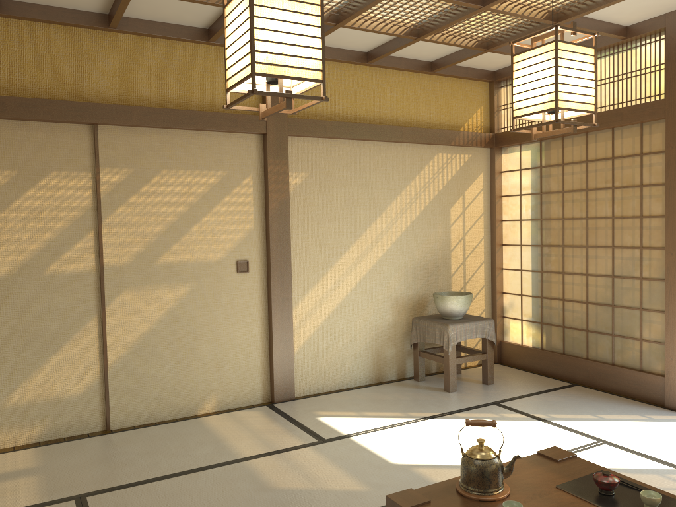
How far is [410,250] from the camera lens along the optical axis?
18.3 ft

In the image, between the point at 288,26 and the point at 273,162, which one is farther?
the point at 273,162

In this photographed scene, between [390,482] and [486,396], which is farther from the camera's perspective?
[486,396]

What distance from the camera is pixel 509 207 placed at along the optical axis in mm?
5962

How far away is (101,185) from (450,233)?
10.7 ft

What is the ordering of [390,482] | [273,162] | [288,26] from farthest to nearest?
[273,162], [390,482], [288,26]

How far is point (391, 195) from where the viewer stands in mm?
5455

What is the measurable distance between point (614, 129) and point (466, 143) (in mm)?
1372

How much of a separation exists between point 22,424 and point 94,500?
48.8 inches

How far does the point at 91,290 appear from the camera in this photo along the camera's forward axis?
4240mm

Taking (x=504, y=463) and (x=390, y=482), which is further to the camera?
(x=390, y=482)

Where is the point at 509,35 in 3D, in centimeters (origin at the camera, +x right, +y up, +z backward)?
(137, 175, -468)

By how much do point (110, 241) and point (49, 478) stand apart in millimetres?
1632

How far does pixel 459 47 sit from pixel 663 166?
193cm

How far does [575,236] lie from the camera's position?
5.28 meters

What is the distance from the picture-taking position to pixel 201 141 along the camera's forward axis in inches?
180

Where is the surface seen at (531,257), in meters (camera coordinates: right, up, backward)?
(1.89, -0.04, -5.74)

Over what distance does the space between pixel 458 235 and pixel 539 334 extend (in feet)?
4.06

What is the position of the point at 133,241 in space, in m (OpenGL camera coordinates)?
(-1.52, 0.09, -4.35)

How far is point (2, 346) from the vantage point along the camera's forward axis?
3977mm

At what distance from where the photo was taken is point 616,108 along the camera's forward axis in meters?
4.77

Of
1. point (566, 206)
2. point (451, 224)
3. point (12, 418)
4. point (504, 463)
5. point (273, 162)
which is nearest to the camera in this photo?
point (504, 463)

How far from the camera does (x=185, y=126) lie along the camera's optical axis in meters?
4.44
